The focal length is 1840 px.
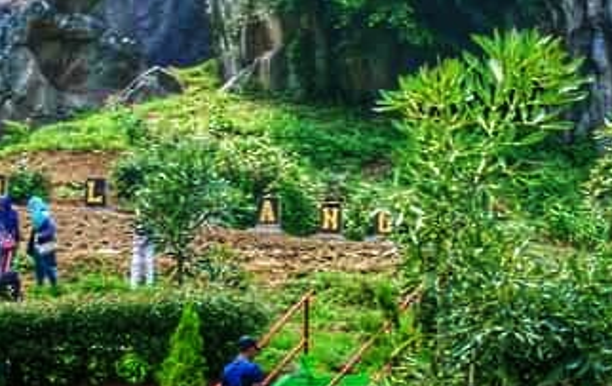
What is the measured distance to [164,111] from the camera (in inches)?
1724

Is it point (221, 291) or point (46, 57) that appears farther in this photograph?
point (46, 57)

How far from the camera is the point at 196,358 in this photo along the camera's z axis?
68.6ft

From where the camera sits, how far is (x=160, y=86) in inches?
1915

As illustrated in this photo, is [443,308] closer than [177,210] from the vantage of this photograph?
Yes

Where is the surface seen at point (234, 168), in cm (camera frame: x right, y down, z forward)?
(-132, -46, 3437)

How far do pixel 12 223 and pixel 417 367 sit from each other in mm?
16264

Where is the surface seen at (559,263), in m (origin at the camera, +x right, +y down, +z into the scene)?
(1.77, 0.49, 12.79)

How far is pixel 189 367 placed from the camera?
20863mm

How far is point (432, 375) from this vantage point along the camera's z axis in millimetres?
12793

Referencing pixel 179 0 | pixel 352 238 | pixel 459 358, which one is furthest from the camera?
pixel 179 0

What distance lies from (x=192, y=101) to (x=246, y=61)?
352 centimetres

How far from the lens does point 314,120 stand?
42.1 metres

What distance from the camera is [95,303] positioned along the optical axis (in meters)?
22.4

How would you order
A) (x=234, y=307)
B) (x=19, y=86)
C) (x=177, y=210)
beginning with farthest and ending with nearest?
(x=19, y=86) → (x=177, y=210) → (x=234, y=307)

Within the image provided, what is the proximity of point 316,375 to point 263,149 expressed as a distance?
554 inches

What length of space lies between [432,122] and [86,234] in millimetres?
20936

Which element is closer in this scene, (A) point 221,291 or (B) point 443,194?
(B) point 443,194

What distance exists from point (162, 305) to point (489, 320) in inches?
403

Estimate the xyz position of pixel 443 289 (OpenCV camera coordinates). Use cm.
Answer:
(96, 68, 1282)

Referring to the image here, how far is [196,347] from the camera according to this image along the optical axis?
68.8ft

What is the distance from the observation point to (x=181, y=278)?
27551 millimetres

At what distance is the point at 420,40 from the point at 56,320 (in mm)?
20224
